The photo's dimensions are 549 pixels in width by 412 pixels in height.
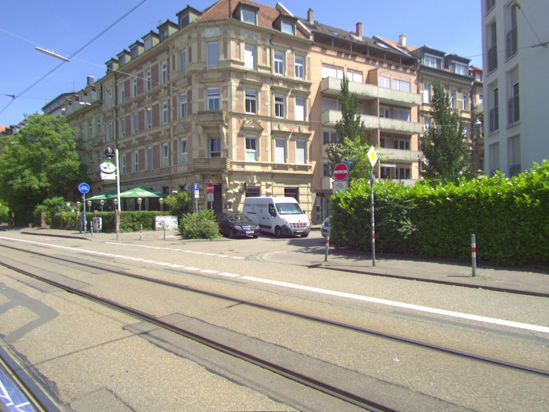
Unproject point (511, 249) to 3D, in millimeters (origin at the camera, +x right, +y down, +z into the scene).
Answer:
(5832, 1037, 8581)

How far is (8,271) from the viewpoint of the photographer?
8994mm

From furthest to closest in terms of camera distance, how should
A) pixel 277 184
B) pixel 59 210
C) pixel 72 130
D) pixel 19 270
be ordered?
1. pixel 72 130
2. pixel 59 210
3. pixel 277 184
4. pixel 19 270

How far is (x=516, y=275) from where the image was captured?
7.67 metres

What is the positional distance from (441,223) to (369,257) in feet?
7.34

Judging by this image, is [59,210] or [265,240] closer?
[265,240]

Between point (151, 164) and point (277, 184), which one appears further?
point (151, 164)

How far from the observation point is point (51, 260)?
36.4 ft

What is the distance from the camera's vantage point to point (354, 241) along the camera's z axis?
11237mm

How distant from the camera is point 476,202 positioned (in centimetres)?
910

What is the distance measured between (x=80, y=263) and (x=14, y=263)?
2225mm

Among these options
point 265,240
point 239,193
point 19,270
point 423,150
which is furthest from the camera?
point 423,150

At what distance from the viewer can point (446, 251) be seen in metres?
9.53

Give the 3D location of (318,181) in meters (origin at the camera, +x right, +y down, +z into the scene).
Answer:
(3.79, -2.11, 29.99)

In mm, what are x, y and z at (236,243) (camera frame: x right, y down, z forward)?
(-1847, 1815, 16792)

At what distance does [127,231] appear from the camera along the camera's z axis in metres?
23.0

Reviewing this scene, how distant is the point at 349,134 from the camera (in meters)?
25.7

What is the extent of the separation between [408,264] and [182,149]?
2283 cm

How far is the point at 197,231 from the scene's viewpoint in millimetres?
18432

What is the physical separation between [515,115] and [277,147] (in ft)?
56.4

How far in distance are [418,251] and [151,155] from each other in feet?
84.6

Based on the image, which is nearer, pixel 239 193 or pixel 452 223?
pixel 452 223

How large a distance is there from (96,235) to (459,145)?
2911 cm
